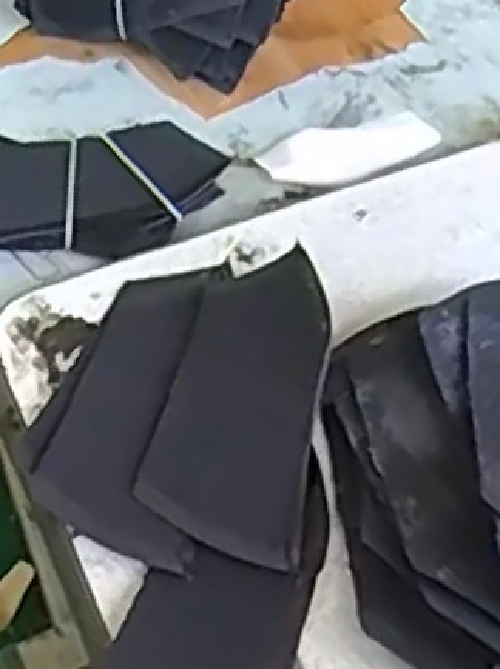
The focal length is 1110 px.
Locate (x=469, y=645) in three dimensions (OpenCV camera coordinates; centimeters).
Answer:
(7.3, 10.1, 38.6)

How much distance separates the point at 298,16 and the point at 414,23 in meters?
0.069

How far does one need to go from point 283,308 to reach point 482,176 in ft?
0.463

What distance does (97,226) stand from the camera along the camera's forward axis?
514 mm

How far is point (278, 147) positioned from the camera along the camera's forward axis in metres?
0.552

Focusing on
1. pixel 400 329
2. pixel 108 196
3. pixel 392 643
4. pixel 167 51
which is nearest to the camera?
pixel 392 643

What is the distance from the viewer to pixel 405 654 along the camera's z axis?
38.7 cm

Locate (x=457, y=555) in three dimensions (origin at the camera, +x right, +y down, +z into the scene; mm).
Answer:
(71, 74, 393)

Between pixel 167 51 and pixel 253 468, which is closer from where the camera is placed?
pixel 253 468

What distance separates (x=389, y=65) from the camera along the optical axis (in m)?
0.609

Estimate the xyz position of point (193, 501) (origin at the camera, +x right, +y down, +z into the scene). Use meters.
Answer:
(-0.020, 0.059, 0.417)

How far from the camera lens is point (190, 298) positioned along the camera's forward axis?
46.6 cm

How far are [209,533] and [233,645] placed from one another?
39 millimetres

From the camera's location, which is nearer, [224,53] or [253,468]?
[253,468]

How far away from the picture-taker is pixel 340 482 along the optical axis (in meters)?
0.422

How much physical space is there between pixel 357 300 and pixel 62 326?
124mm

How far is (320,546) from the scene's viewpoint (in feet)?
1.354

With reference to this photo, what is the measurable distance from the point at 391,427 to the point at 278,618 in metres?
0.081

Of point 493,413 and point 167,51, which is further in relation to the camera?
point 167,51

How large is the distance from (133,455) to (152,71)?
252mm

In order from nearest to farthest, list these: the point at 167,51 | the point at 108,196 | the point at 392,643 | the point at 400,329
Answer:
1. the point at 392,643
2. the point at 400,329
3. the point at 108,196
4. the point at 167,51

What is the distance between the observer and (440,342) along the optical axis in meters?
0.439

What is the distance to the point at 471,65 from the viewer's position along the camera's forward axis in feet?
2.019
